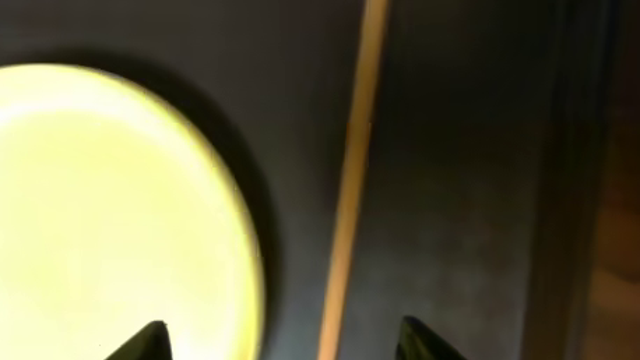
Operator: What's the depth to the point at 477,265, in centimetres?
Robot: 17.1 cm
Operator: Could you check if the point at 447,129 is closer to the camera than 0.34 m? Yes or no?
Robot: Yes
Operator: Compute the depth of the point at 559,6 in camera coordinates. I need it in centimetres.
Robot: 17.4 cm
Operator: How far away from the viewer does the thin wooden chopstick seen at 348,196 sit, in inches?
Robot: 6.8 in
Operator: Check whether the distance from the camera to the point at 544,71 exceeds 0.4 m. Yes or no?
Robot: No
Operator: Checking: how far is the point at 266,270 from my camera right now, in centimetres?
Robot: 17.3 cm
